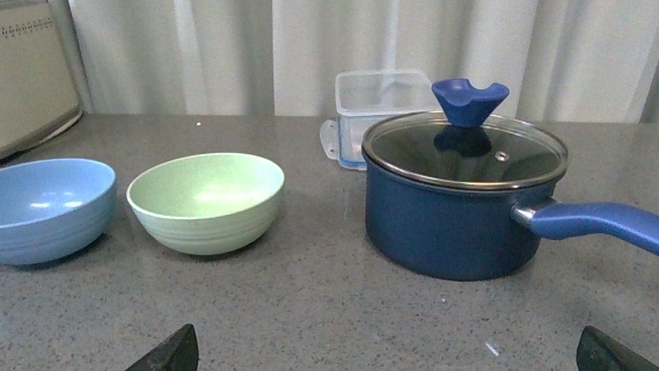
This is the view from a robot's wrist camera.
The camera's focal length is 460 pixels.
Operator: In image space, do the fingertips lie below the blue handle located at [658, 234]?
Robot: yes
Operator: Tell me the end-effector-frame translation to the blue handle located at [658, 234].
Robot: right by 0.167 m, down by 0.057 m and forward by 0.144 m
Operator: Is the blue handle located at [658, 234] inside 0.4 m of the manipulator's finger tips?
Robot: yes
